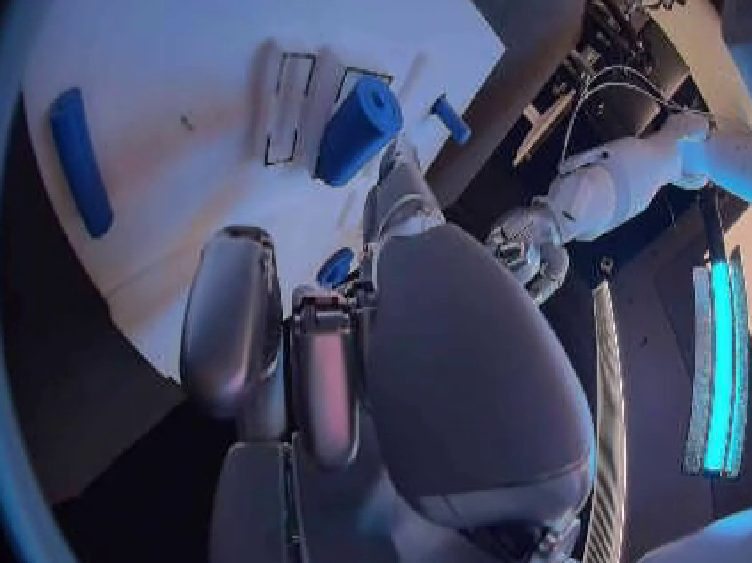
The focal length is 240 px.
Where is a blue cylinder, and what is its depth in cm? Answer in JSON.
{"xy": [367, 119], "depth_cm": 11.7}
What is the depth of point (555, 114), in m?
1.277
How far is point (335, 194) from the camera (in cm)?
21.8
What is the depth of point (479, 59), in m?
0.225
